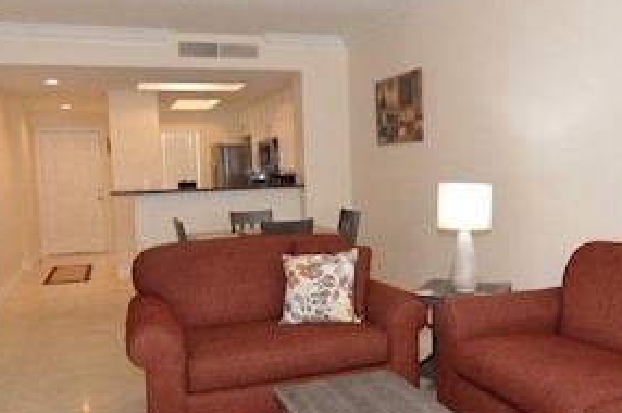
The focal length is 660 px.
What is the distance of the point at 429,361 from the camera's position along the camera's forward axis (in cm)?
377

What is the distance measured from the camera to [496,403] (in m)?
2.65

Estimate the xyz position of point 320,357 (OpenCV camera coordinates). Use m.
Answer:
(0.05, 0.70, 3.04)

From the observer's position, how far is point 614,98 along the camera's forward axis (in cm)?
311

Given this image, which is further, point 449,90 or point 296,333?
point 449,90

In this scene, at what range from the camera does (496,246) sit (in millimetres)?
4046

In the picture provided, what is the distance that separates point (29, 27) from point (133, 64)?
853mm

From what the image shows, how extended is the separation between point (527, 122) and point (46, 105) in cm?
712

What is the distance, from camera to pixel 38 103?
8.72 meters

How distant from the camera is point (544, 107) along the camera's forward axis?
3605 millimetres

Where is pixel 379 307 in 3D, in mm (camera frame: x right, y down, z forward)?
(351, 510, 3295)

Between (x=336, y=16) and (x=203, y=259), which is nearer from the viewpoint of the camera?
(x=203, y=259)

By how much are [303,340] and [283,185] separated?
392 cm

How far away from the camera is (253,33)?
6.06 meters

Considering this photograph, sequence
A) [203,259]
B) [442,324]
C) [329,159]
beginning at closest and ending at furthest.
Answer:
[442,324], [203,259], [329,159]

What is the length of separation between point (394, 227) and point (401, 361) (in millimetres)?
2485

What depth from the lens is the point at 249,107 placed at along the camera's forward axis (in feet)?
30.4

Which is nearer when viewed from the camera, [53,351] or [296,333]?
[296,333]

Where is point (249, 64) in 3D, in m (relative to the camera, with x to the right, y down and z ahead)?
(-0.56, -1.31, 6.18)

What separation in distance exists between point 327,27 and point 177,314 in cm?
336

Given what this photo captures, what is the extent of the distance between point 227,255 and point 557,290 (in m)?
1.70

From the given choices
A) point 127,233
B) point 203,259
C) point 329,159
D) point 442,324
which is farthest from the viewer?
point 127,233

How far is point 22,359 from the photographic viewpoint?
4.52 m
